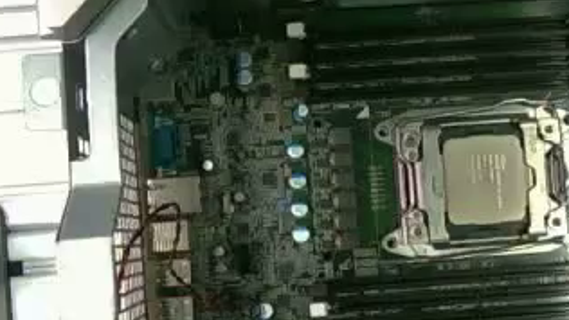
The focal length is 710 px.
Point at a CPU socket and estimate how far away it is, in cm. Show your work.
Position in the image: (483, 175)
Opposite edges: (398, 185), (567, 173)
Apparent size = √((567 - 398)² + (185 - 173)²) = 169 px
True size ≈ 8.5 cm
Depth = focal length · true size / apparent size = 710 · 8.5 / 169 = 35.7 cm
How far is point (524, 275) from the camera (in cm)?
35.7
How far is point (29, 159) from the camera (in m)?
0.371
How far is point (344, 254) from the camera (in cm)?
35.7
